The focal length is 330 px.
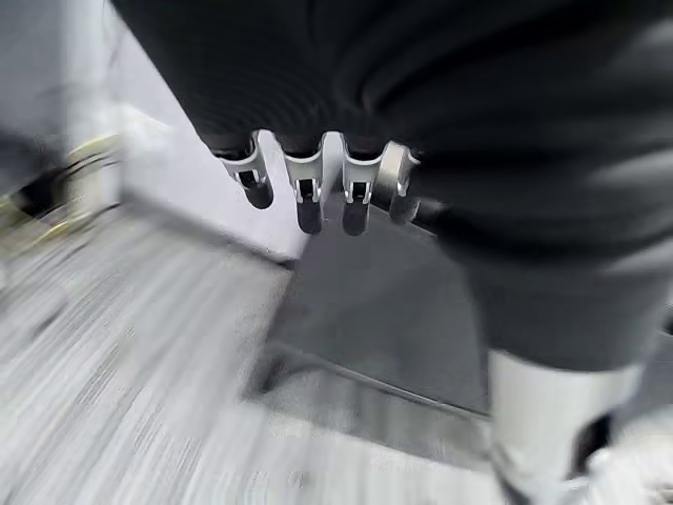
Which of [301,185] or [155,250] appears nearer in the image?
[301,185]

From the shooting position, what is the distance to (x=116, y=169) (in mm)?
875

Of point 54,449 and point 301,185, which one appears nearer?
point 301,185

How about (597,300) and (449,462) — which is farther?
(449,462)

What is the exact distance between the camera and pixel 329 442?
0.769m

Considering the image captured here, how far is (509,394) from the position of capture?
146 mm

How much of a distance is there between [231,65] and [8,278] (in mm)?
1050

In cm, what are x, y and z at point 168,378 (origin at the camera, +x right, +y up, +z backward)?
(-39.7, -23.7, -74.8)

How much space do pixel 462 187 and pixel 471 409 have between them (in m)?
0.719

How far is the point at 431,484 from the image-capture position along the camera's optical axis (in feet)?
2.553

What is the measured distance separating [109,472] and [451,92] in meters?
0.801

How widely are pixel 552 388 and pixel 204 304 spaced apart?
92.6 centimetres

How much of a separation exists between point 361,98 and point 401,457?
0.891 m

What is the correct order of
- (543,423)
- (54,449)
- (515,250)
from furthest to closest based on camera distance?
(54,449) > (543,423) > (515,250)

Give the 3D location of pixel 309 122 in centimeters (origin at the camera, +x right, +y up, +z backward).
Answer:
(-0.8, 3.4, -7.4)

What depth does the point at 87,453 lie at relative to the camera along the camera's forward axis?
1.974 ft

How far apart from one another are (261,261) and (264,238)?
0.120m

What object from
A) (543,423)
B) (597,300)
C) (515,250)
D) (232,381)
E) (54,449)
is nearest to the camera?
(515,250)

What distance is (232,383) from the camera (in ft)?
2.596

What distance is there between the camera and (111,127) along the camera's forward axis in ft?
2.615

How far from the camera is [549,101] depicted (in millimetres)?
46

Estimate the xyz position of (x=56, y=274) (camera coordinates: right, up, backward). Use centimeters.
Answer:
(-72.6, 0.1, -82.9)

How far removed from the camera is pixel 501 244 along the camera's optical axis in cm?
6.8
